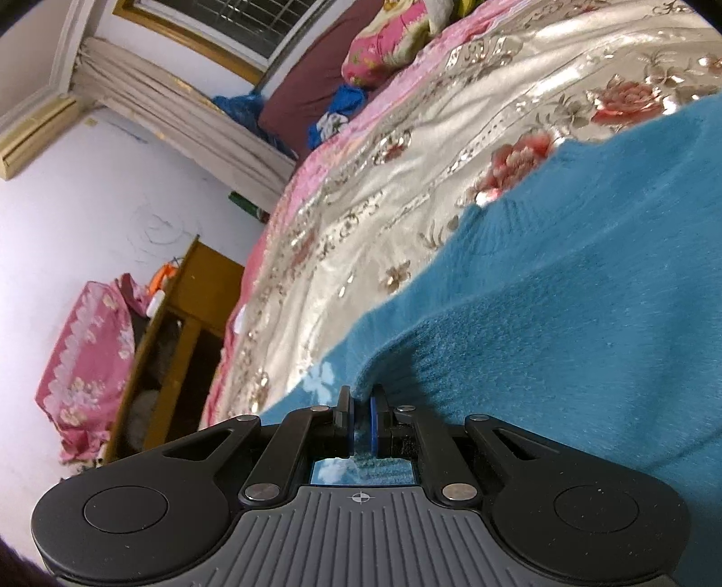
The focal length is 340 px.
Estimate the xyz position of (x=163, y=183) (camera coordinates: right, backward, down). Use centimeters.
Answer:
(-132.7, -183.1, -85.6)

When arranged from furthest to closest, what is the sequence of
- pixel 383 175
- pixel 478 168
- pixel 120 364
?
pixel 120 364
pixel 383 175
pixel 478 168

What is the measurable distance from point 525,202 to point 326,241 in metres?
0.330

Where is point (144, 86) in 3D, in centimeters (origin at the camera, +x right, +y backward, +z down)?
(-146.8, -151.1, -151.0)

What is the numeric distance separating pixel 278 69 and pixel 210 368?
181.5 centimetres

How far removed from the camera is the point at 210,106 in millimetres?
1730

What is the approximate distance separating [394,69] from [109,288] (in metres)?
1.641

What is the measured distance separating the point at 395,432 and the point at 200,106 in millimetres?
2352

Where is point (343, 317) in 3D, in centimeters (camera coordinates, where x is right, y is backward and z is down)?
(-2.2, -37.3, 0.6)

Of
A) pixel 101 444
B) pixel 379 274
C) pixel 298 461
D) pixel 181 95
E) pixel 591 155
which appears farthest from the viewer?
pixel 181 95

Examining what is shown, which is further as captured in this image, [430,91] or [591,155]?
[430,91]

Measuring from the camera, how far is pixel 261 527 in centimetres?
4.5

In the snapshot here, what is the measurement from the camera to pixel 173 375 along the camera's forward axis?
1.070 metres

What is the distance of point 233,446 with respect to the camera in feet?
0.228

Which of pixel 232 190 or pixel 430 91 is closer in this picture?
pixel 430 91

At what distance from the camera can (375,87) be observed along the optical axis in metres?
1.319

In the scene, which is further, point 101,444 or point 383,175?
point 101,444

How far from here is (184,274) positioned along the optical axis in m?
1.250

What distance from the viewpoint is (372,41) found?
3.719 feet

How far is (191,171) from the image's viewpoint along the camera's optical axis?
2.012 metres

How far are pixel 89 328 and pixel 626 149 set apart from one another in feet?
5.738

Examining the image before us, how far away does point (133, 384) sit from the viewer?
97.8cm

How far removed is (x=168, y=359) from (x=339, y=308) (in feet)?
3.404
